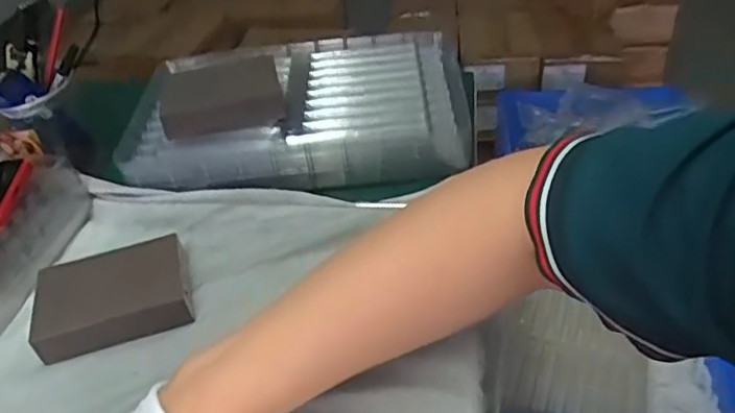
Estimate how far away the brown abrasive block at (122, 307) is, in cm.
43.8
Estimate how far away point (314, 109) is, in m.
0.543
